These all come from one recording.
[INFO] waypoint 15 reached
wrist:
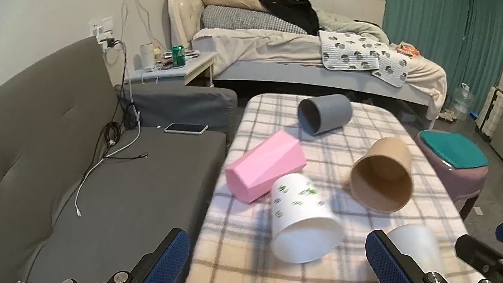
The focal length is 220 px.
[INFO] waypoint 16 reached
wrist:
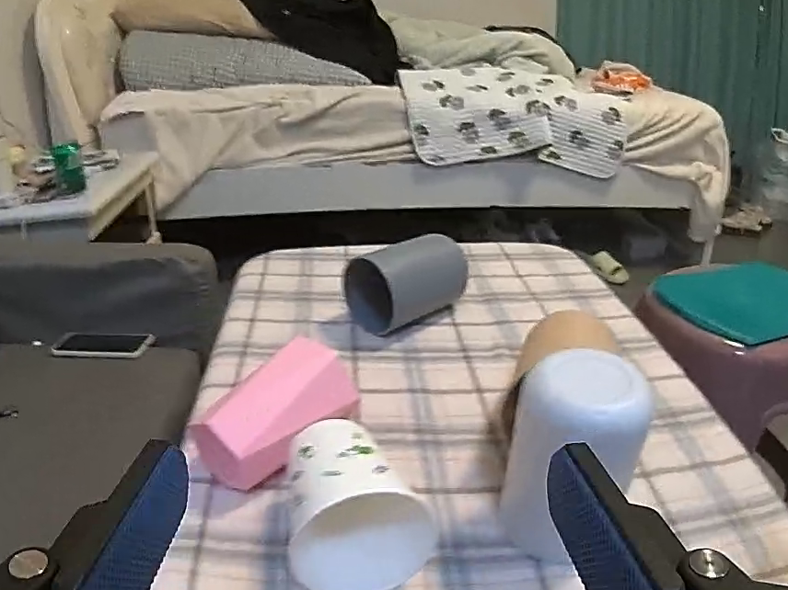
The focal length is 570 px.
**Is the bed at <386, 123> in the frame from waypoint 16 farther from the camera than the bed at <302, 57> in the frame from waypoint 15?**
Yes.

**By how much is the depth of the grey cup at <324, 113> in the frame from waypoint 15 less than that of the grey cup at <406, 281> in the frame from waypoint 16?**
9.0 centimeters.

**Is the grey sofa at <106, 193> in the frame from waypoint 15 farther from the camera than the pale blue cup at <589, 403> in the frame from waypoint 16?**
Yes.

